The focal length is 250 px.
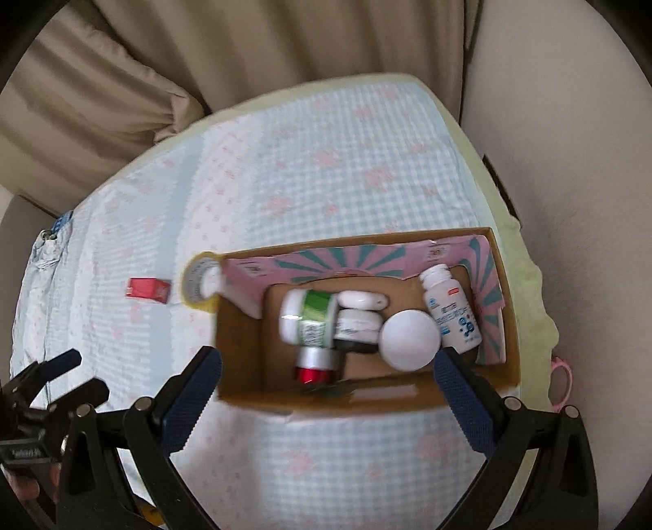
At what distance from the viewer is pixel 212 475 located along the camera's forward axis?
27.8 centimetres

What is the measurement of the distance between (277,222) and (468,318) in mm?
311

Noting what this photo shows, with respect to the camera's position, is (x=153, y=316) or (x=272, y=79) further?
(x=272, y=79)

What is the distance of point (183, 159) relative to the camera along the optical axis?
527mm

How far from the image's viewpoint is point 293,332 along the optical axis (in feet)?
0.88

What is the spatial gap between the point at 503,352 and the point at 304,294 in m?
0.22

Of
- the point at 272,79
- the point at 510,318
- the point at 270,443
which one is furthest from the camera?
the point at 272,79

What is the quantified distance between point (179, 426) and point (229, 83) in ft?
2.74

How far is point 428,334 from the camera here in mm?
251

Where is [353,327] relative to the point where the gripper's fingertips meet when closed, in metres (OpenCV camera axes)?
(0.028, 0.016, 0.136)

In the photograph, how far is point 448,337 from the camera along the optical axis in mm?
247

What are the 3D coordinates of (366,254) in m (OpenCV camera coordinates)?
(0.044, -0.026, 0.269)

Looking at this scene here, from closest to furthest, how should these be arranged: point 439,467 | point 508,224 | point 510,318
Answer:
point 510,318
point 439,467
point 508,224

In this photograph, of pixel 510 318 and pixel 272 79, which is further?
pixel 272 79

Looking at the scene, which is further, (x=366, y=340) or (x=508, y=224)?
(x=508, y=224)

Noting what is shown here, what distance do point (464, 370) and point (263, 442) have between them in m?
0.32

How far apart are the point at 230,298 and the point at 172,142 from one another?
2.137ft

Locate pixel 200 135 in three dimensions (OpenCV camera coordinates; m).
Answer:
(-0.345, -0.392, 0.538)

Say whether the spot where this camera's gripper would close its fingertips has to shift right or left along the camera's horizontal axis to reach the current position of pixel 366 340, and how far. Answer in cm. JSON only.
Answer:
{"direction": "right", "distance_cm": 4.2}

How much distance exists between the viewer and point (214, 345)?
0.818 feet

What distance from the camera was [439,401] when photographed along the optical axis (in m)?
0.19

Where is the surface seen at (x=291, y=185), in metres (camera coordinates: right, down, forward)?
(-0.059, -0.161, 0.409)

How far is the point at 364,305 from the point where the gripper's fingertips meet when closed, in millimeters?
150

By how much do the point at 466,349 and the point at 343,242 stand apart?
0.589ft

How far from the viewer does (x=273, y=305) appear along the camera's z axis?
34.7 centimetres

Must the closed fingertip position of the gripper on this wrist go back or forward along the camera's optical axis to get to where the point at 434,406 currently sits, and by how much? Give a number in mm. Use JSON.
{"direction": "forward", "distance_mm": 52}

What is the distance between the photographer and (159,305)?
40.4cm
